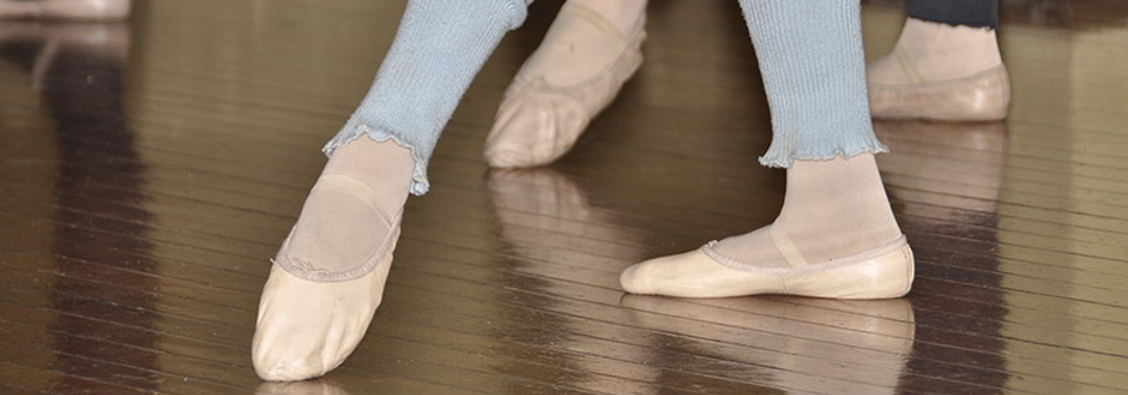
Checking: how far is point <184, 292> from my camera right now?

Depth: 1.57 metres.

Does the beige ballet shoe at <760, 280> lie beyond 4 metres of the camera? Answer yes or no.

No.

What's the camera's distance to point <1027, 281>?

1.70 metres from the camera.

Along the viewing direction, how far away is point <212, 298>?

Roughly 1.56 metres.

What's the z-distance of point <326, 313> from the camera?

It's about 1.45 metres away.

